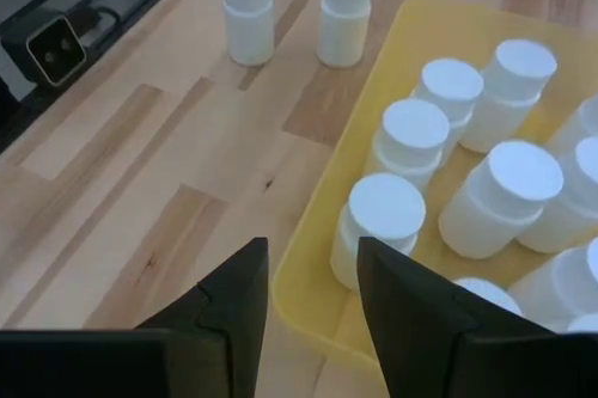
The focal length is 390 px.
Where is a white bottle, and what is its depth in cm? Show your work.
Location: (518, 73)
Edge pixels: (472, 150), (535, 43)
Size in pixels = sqrt((535 - 472)^2 + (150 - 43)^2) = 124 px
Real size: about 7.7 cm
Depth = focal length * real size / size in pixels = 390 * 7.7 / 124 = 24.2 cm
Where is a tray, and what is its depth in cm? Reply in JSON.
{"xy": [440, 28], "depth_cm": 28.5}
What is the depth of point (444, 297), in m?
0.070
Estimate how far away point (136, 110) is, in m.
0.314
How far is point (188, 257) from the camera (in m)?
0.245
